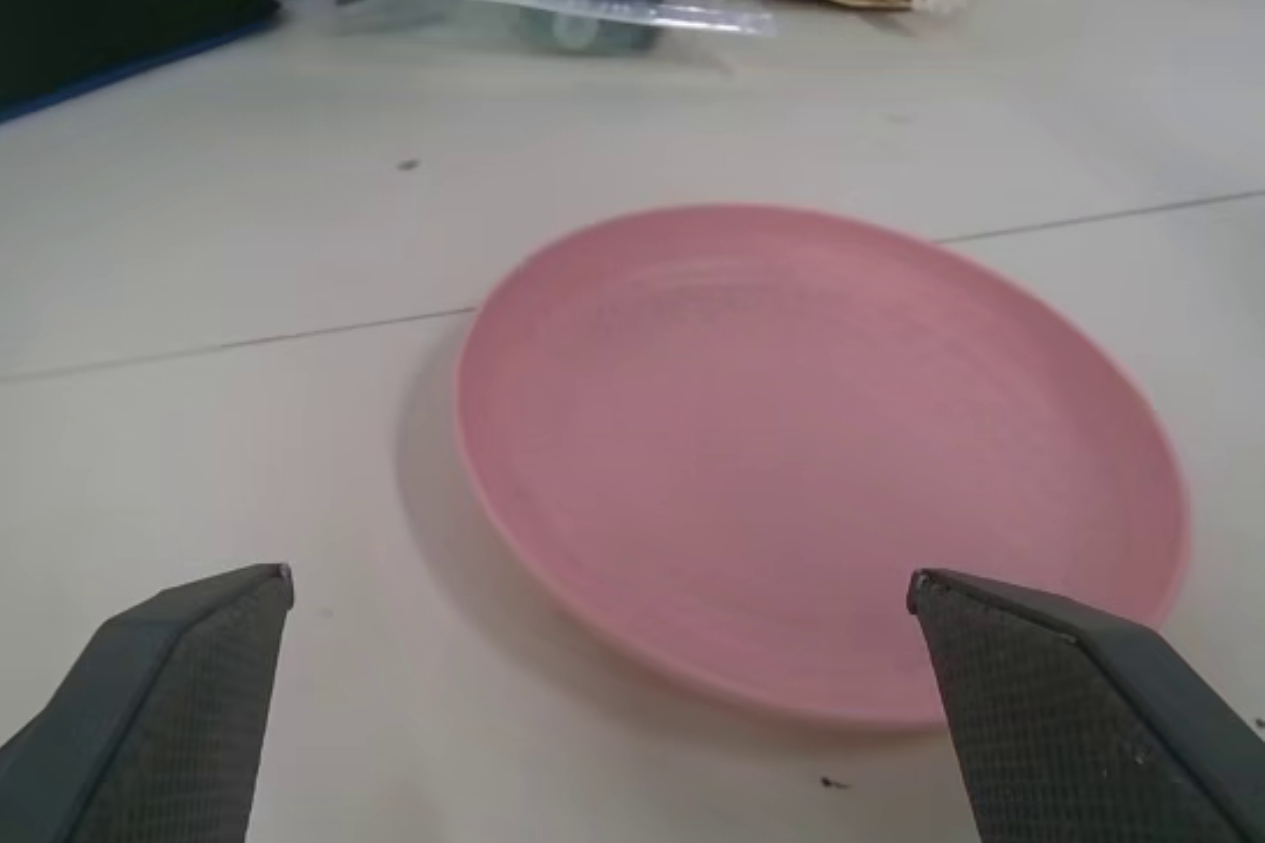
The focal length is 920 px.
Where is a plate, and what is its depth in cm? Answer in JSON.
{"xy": [823, 450], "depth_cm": 27.7}
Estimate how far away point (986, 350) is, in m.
0.301
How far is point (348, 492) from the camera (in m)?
0.262
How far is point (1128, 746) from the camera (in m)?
0.068
